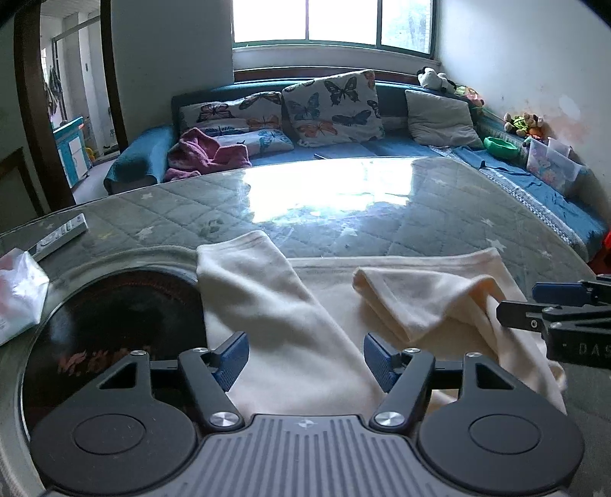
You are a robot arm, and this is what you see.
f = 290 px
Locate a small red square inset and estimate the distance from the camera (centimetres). not found
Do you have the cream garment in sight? yes
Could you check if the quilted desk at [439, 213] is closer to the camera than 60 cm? yes
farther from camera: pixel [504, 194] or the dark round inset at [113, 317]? pixel [504, 194]
